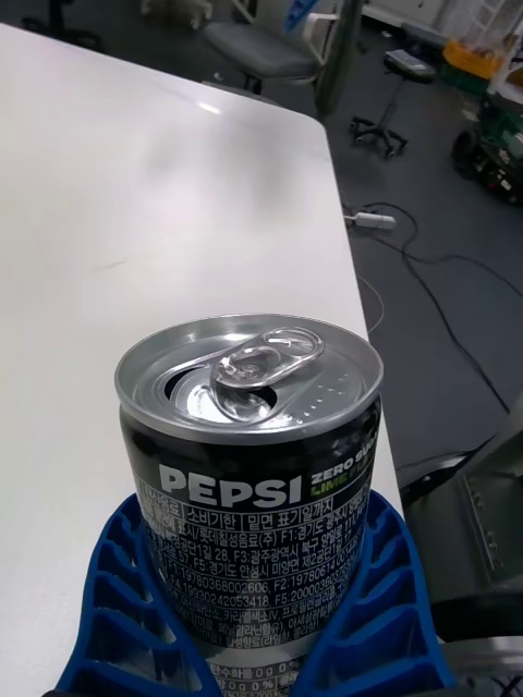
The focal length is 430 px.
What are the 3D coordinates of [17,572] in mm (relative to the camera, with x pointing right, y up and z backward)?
(-125, -115, -220)

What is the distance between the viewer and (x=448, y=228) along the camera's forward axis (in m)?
2.438

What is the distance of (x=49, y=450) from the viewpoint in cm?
26.4

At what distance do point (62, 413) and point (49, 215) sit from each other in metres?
0.218

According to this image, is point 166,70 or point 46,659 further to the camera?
point 166,70

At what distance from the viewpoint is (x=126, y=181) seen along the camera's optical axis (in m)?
0.467

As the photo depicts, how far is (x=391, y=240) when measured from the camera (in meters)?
2.185

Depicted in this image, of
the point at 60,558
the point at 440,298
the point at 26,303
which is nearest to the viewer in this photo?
the point at 60,558

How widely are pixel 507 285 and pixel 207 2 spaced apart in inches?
121.13

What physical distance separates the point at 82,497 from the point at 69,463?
0.024m

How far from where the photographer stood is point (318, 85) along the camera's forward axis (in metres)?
2.306

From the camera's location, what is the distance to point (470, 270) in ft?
7.217

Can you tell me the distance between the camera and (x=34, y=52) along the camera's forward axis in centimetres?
60.4

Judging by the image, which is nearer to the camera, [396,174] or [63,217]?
[63,217]

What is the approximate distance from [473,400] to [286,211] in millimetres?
1388

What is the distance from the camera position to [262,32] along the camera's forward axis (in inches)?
93.70

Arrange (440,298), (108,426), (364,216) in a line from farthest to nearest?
(364,216), (440,298), (108,426)

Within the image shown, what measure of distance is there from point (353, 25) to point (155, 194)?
220.5 centimetres

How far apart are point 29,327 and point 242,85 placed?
10.197 feet

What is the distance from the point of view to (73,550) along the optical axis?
0.233 meters

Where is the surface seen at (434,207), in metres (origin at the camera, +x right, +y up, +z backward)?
(1.049, 0.865, -2.568)

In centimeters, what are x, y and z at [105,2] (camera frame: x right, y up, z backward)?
(-117.4, 264.0, -321.7)

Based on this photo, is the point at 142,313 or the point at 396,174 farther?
the point at 396,174
